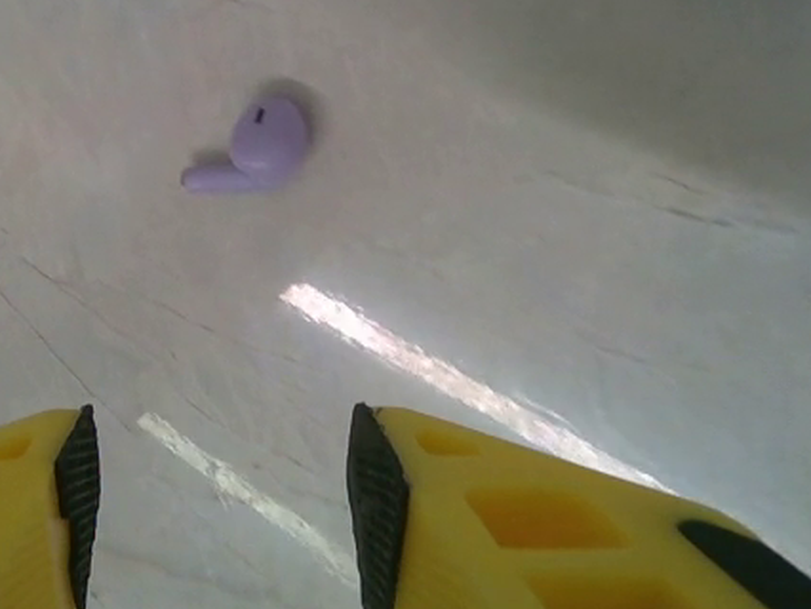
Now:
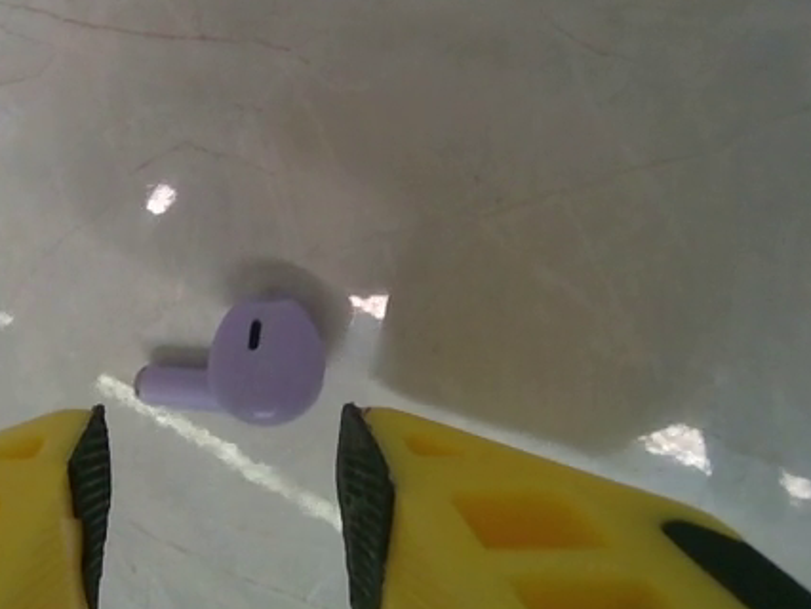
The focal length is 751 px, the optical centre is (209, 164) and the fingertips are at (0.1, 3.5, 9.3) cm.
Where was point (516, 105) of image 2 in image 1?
out of view
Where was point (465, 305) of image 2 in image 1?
[397, 93]
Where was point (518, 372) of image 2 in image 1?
[432, 139]
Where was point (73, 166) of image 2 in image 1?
[152, 23]
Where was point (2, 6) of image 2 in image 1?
out of view
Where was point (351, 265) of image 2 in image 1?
[326, 73]
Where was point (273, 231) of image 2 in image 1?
[278, 55]
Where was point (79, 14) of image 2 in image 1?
out of view
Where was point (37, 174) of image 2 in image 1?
[128, 31]
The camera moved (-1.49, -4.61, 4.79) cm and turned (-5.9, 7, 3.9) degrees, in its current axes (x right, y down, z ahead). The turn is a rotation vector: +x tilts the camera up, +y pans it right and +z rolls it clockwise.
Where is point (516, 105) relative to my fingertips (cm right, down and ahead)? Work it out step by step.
In image 1: out of view, so can't triangulate
Depth by eye ≈ 8.0 cm
Right of the camera = (x − centre x) × depth / focal length = (516 − 209) × 8.0 / 751 = 3.3 cm
Down from the camera = (y − centre y) × depth / focal length = (105 − 164) × 8.0 / 751 = -0.6 cm
Offset = (right, down, depth) − fingertips = (3.3, -0.6, 8.0) − (0.1, 3.5, 9.3) = (3.2, -4.1, -1.3) cm
If I closed now, would that point be between the fingertips? no
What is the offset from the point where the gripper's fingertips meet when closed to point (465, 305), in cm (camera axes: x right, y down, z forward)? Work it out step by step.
In image 1: (397, 93)
Lens distortion: small
With the camera's turn undone = (397, 93) rotated by (5.9, -7, -3.9) degrees = (296, 7)
Parallax in y = 7 − 305 = -298 px
Pixels from centre = 7 − 164 = -157 px
Depth = (focal length × move down − pixels from centre × move ahead) / parallax = (751 × (-4.61) − (-157) × 4.79) / (-298) = (-3462.11 − (-752.03)) / (-298) = -2710.08 / (-298) = 9.1 cm
Right of the camera = (x − centre x) × depth / focal length = (465 − 209) × 9.1 / 751 = 3.1 cm
Down from the camera = (y − centre y) × depth / focal length = (305 − 164) × 9.1 / 751 = 1.7 cm
Offset = (right, down, depth) − fingertips = (3.1, 1.7, 9.1) − (0.1, 3.5, 9.3) = (3.0, -1.8, -0.2) cm
If I closed now, would that point be between the fingertips? maybe
